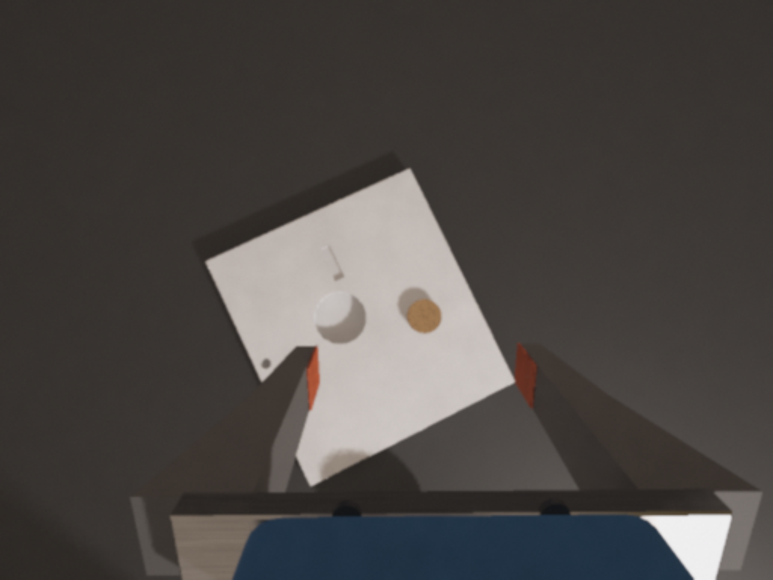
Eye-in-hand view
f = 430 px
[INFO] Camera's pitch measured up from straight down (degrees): 5°
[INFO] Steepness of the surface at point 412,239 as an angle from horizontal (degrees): 0°
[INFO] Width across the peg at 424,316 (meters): 0.028 meters
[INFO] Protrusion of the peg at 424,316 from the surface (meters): 0.007 meters
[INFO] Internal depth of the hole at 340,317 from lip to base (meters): 0.011 meters
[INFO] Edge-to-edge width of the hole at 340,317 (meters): 0.044 meters
